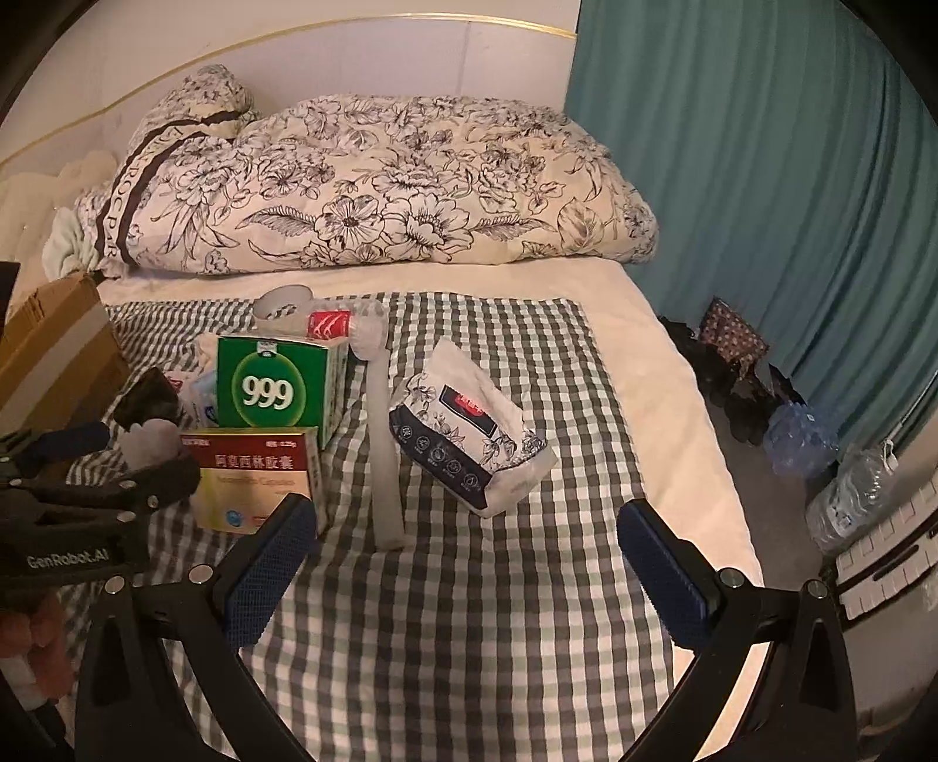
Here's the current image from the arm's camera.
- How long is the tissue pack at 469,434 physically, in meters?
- 0.128 m.
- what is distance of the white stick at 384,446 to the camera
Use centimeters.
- 29.5 cm.
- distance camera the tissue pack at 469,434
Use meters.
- 0.264 m.
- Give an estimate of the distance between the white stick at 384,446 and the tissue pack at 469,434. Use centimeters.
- 7.9 cm.
